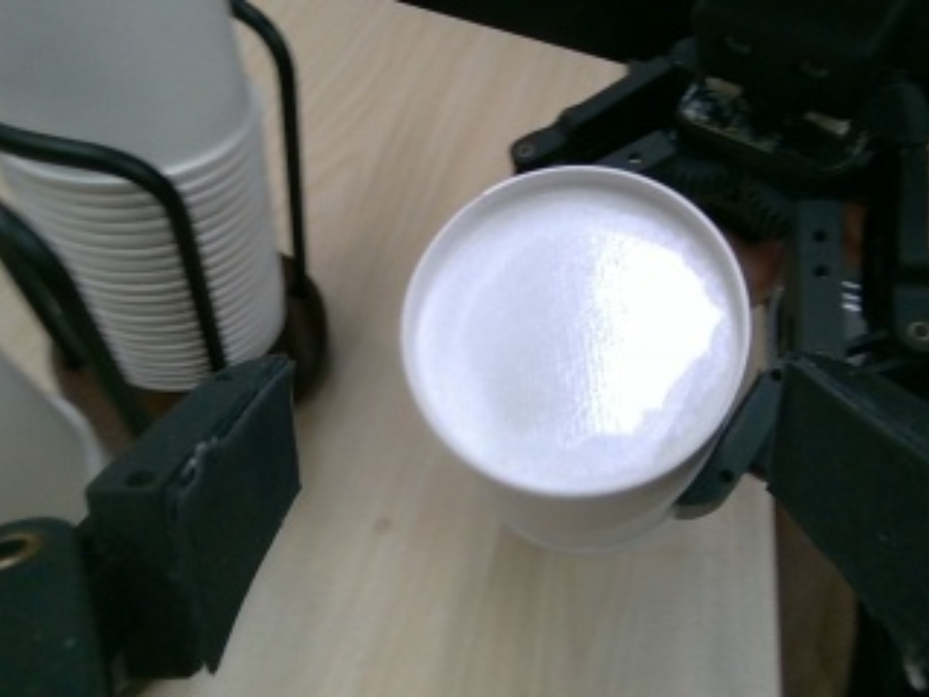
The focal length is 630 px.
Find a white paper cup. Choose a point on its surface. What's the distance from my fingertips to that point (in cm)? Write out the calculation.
Where the fingertips would meet: at (531, 384), depth ≈ 11.2 cm
White paper cup: at (579, 320), depth ≈ 10.1 cm
Forward = object depth - fingertip depth = 10.1 - 11.2 = -1.1 cm
Right of the fingertips ≈ 0.7 cm
Down from the fingertips ≈ -1.1 cm
Straight-line distance = √(forward² + right² + down²) = √((-1.1)² + 0.7² + (-1.1)²) = 1.7 cm
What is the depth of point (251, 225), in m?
0.204
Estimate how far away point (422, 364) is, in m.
0.103
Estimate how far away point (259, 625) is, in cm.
20.4
